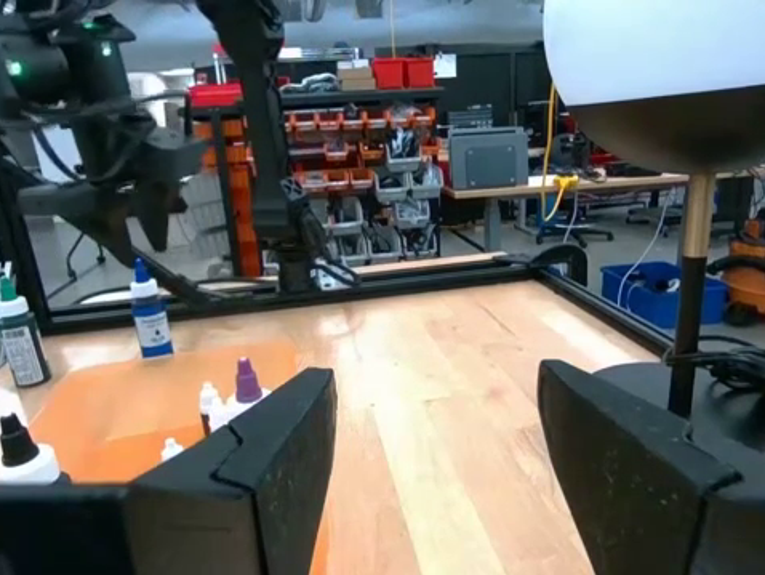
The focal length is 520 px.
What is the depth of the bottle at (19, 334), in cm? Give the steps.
Actual span ≈ 11.9 cm
Edge pixels: (3, 279), (34, 385)
Span in the image = √((34 - 3)² + (385 - 279)²) = 110 px
Distance from the camera = focal length × actual span / span in the image = 520 × 11.9 / 110 = 56.3 cm
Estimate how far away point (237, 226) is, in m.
2.525
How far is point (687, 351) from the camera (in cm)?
37.0
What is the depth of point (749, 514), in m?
0.053
